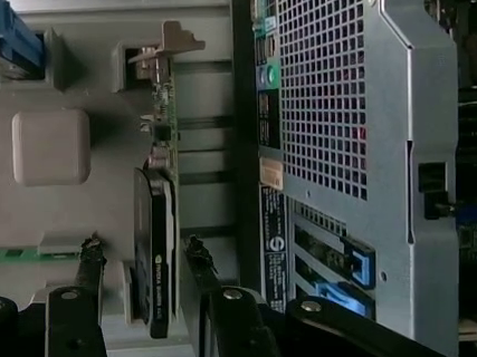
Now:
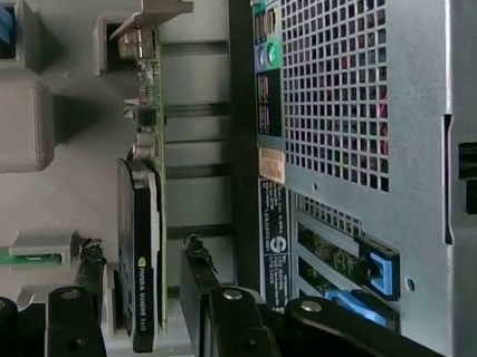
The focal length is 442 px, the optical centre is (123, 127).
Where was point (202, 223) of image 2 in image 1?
[209, 225]
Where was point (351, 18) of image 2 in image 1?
[337, 54]
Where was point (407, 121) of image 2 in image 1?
[380, 143]
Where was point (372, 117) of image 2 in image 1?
[354, 138]
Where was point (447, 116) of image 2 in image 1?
[409, 142]
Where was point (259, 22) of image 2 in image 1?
[260, 46]
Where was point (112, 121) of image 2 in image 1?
[127, 133]
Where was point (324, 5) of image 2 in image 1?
[316, 39]
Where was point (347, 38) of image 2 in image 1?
[335, 70]
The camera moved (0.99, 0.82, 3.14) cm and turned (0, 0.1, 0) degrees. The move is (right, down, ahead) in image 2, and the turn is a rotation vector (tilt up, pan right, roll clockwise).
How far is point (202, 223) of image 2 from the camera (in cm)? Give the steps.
Match in image 1: (209, 225)
Lens distortion: small
Without the rotation = (209, 225) rotated by (0, -0.1, 0) degrees = (208, 225)
Disparity in x = 208 - 202 = 6 px, too small to triangulate
Depth ≈ 28.6 cm
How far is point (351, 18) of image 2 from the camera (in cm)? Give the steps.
Match in image 1: (337, 54)
Lens distortion: small
Without the rotation = (337, 54) rotated by (0, -0.1, 0) degrees = (336, 54)
Disparity in y = 54 - 18 = 36 px
Pixels from centre = 54 - 127 = -73 px
Depth = (focal length * move down - pixels from centre * move ahead) / disparity = (442 * 0.82 - (-73) * 3.14) / 36 = (362.44 - (-229.22)) / 36 = 591.66 / 36 = 16.4 cm
